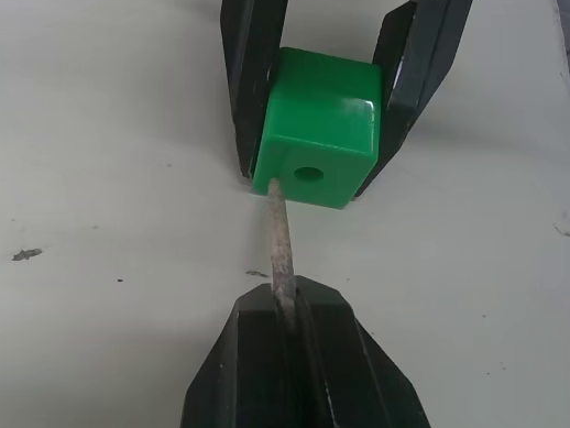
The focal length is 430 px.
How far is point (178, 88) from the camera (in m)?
0.134
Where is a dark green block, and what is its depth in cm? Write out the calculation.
Location: (318, 146)
Endpoints: (308, 201), (337, 57)
Size in the image = sqrt((337 - 308)^2 + (201 - 57)^2) = 147 px
Actual size: about 3.7 cm
Distance = focal length * actual size / size in the image = 430 * 3.7 / 147 = 10.8 cm
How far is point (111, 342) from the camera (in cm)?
10.2
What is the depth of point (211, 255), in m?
0.113
